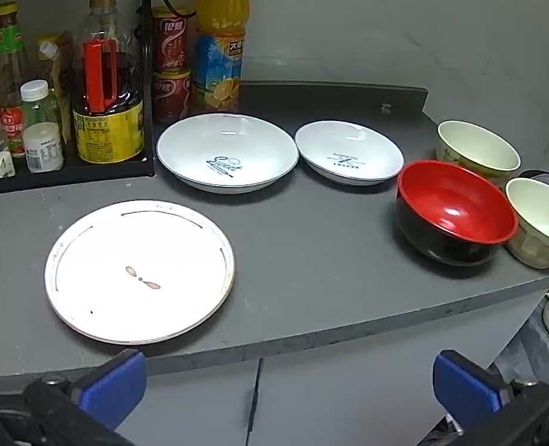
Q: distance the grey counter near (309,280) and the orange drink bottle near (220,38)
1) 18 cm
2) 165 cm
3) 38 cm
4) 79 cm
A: 3
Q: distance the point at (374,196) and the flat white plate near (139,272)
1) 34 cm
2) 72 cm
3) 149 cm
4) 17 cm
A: 1
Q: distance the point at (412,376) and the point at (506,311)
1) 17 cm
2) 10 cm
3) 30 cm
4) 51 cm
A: 1
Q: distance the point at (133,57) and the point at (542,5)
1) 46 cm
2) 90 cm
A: 2
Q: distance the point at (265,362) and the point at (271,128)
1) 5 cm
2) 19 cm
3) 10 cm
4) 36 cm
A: 4
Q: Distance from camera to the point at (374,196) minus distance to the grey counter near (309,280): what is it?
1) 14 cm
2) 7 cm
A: 1
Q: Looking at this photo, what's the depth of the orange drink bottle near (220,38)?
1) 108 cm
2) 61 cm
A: 2
